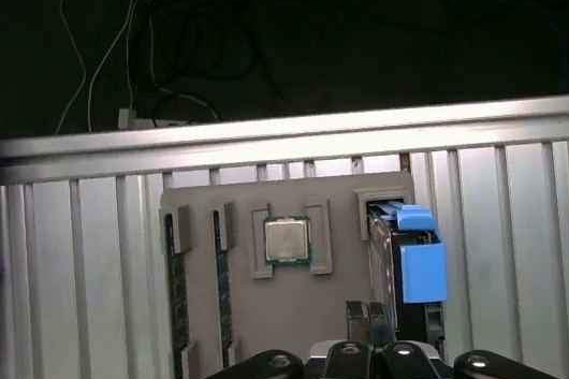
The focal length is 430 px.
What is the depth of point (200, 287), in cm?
34.4
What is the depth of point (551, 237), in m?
0.352
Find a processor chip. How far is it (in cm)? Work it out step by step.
Location: (287, 234)
Endpoints: (286, 217), (288, 262)
Size in pixels = sqrt((288 - 286)^2 + (262 - 217)^2) = 45 px
Actual size: about 3.5 cm
Depth = focal length * actual size / size in pixels = 430 * 3.5 / 45 = 33.4 cm
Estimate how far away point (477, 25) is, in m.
1.203
